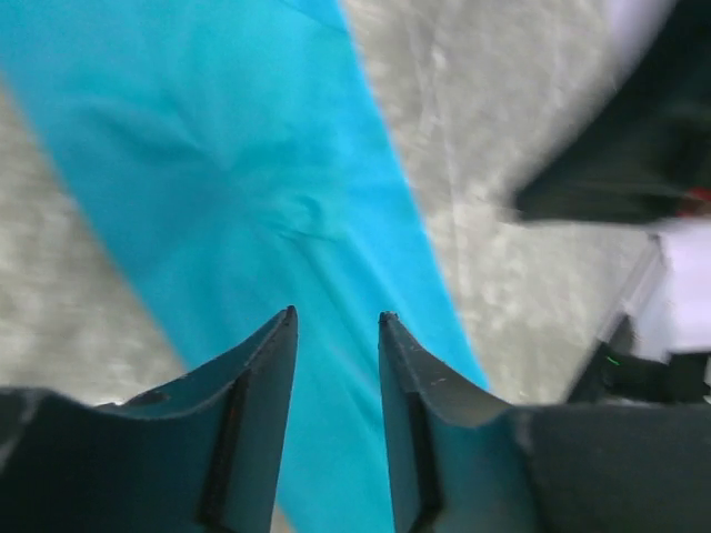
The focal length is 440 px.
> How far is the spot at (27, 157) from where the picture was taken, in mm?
202 mm
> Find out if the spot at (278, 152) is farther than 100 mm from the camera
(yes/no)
yes
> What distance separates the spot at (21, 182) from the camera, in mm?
202 mm
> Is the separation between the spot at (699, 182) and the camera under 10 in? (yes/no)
yes
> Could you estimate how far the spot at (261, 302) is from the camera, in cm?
27.5 cm
